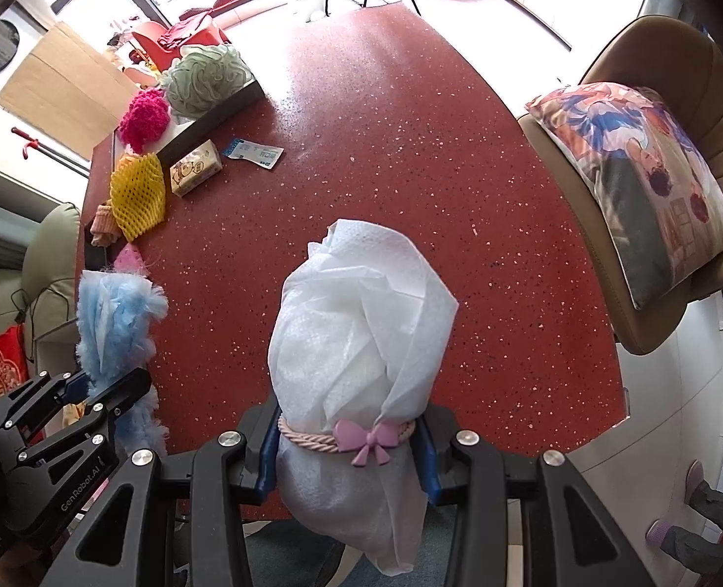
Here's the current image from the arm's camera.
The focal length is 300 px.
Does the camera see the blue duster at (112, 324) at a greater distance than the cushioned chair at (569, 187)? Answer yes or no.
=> No
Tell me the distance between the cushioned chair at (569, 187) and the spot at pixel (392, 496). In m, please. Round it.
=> Somewhere around 0.51 m.
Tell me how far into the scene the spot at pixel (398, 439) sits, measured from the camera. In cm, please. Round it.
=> The depth is 8 cm.
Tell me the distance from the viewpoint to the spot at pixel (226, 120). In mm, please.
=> 373 mm.
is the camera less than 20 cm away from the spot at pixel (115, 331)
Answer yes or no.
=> Yes
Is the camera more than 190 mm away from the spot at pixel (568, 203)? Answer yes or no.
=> Yes
